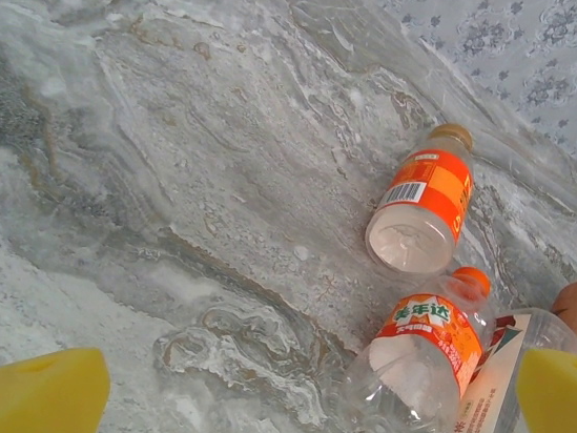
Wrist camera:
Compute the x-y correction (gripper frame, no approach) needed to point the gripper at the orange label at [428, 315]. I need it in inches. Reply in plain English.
The in-plane displacement from the gripper axis to the orange label at [428, 315] amounts to 2.7 in right and 3.3 in down.

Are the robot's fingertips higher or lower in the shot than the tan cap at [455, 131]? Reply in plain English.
The robot's fingertips are lower in the shot.

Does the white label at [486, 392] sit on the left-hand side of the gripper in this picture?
Nope.

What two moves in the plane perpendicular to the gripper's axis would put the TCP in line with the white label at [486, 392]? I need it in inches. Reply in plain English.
To center the white label at [486, 392] on the tool axis, the gripper moves 4.1 in right and 5.0 in down.

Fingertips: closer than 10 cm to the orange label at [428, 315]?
Nope.

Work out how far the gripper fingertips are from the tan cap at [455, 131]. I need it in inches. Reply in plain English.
The tan cap at [455, 131] is located 12.2 in from the end effector's fingertips.

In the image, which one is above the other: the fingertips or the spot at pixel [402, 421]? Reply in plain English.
In the image, the fingertips are above the spot at pixel [402, 421].

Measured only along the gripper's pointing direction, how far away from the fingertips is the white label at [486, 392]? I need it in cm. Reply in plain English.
The approach-axis offset between the TCP and the white label at [486, 392] is 10.7 cm.

